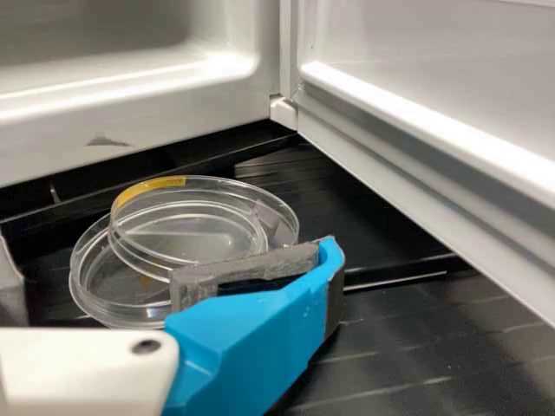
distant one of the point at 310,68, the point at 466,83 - the point at 310,68
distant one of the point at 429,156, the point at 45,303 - the point at 45,303
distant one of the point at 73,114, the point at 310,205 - the point at 310,205
